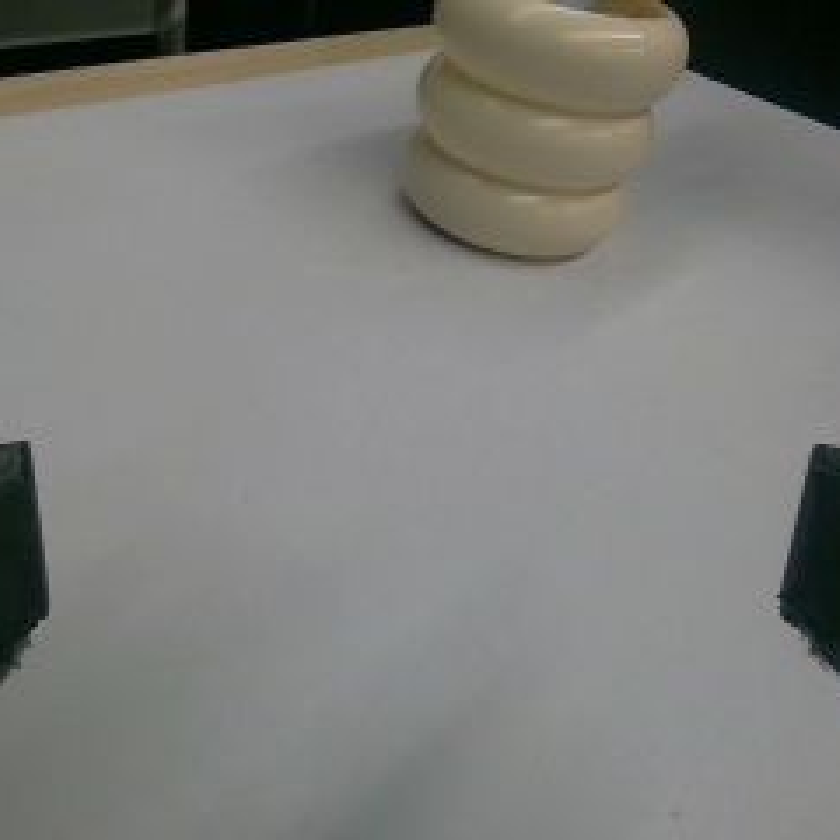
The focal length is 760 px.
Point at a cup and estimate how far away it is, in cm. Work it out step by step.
Location: (540, 131)
Edges: (418, 101), (649, 140)
Span in the image = sqrt((649 - 418)**2 + (140 - 101)**2) = 234 px
Physical span ~ 9.6 cm
Depth = focal length * physical span / span in the image = 760 * 9.6 / 234 = 31.2 cm
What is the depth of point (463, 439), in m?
0.244
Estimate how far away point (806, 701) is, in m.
0.193
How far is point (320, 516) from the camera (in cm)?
21.0
